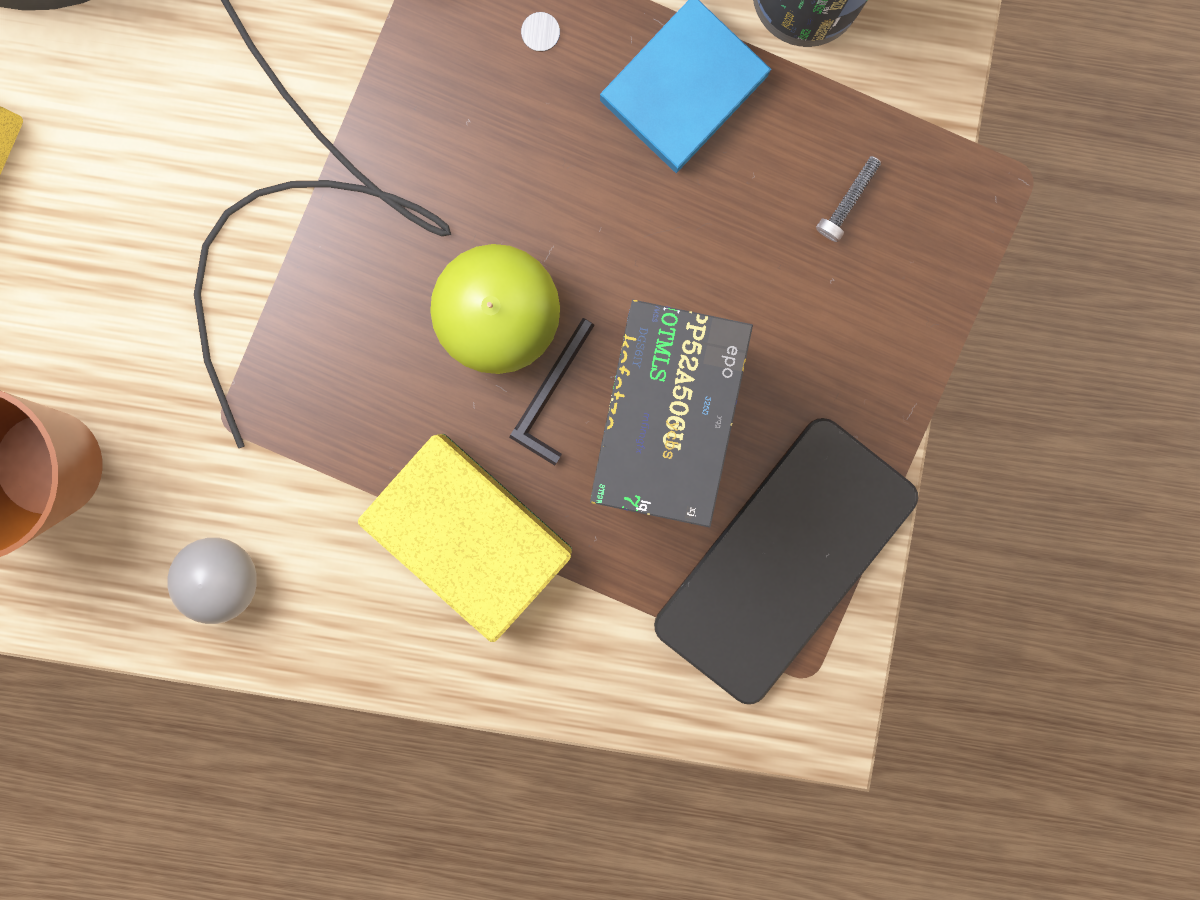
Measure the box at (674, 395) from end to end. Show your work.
True size ≈ 9.8 cm
Opposite edges: (650, 514), (692, 312)
Apparent size = sqrt((692 - 650)^2 + (514 - 312)^2) = 206 px
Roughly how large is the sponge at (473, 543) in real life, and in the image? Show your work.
True size ≈ 10.1 cm
Opposite edges: (397, 475), (534, 597)
Apparent size = sqrt((534 - 397)^2 + (597 - 475)^2) = 183 px
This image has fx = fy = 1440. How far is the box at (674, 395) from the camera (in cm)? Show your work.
Distance = focal length * true size / apparent size = 1440 * 9.8 / 206 = 68.5 cm
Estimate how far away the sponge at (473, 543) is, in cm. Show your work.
Distance = focal length * true size / apparent size = 1440 * 10.1 / 183 = 79.5 cm
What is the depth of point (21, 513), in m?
0.813
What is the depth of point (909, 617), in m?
1.531
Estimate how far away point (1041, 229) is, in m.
1.515
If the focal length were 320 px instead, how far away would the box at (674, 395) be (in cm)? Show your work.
Distance = focal length * true size / apparent size = 320 * 9.8 / 206 = 15.2 cm
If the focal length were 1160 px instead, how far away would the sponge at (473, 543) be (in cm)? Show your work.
Distance = focal length * true size / apparent size = 1160 * 10.1 / 183 = 64.0 cm
